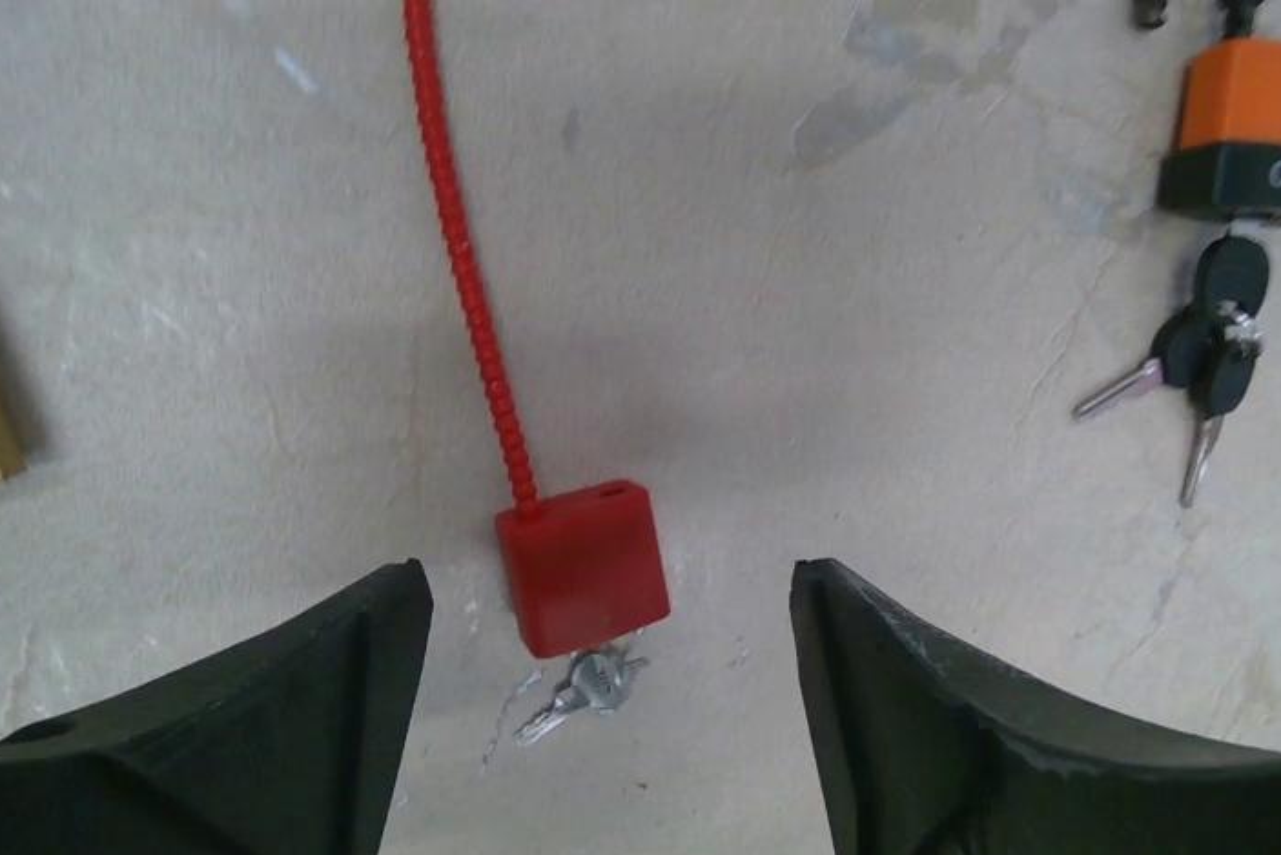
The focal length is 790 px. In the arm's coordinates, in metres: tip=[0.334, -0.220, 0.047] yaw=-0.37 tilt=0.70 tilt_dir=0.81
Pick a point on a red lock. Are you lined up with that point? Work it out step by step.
Red lock: at (582, 545)
Spot straight below the gripper: (589, 545)
Gap right in the image ≈ -0.001 m
Gap up in the image ≈ 0.001 m
Image right, in the arm's axes = (cos(yaw), sin(yaw)) = (cos(-0.37), sin(-0.37)) = (0.932, -0.362)
Image up, in the arm's axes = (-sin(yaw), cos(yaw)) = (0.362, 0.932)
Move = gap right × image right + gap up × image up = -0.001 × (0.932, -0.362) + 0.001 × (0.362, 0.932) = (-0.001, 0.001) m
Goal = tip + move = (0.334, -0.220) + (-0.001, 0.001) = (0.333, -0.219) m
Distance to move = √((-0.001)² + 0.001²) = 0.001 m
Lined up (within 0.02 m)? 0.001 < 0.02, so yes
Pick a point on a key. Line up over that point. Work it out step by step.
Key: at (1219, 391)
Spot straight below the gripper: (589, 545)
Gap right in the image ≈ 0.192 m
Gap up in the image ≈ 0.026 m
Image right, in the arm's axes = (cos(yaw), sin(yaw)) = (cos(-0.37), sin(-0.37)) = (0.932, -0.362)
Image up, in the arm's axes = (-sin(yaw), cos(yaw)) = (0.362, 0.932)
Move = gap right × image right + gap up × image up = 0.192 × (0.932, -0.362) + 0.026 × (0.362, 0.932) = (0.188, -0.045) m
Goal = tip + move = (0.334, -0.220) + (0.188, -0.045) = (0.522, -0.265) m
Distance to move = √(0.188² + (-0.045)²) = 0.193 m
Already lined up (within 0.02 m)? 0.193 ≥ 0.02, so no
